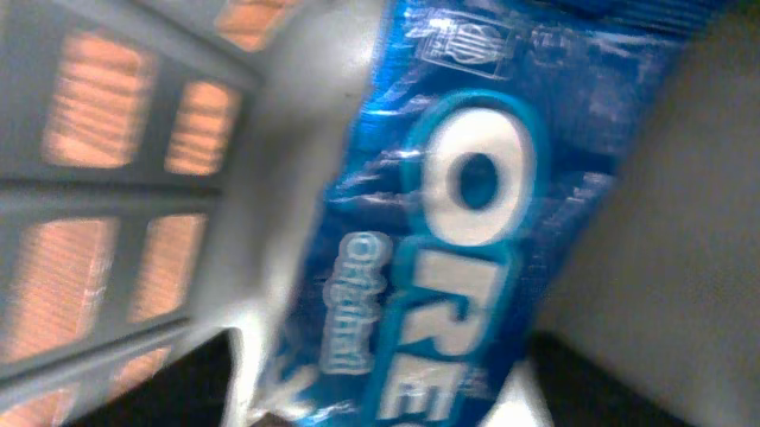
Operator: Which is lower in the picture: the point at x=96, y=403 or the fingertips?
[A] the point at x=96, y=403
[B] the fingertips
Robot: A
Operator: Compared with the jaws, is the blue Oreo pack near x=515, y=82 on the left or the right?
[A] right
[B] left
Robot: A
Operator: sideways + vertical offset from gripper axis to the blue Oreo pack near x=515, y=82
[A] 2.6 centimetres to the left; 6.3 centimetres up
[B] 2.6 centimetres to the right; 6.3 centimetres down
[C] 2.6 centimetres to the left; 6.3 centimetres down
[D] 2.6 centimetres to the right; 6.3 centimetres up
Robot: D
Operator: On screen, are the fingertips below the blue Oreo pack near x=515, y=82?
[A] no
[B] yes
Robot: B
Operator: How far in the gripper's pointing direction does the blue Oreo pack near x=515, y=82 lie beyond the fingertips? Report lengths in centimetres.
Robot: 0.7 centimetres
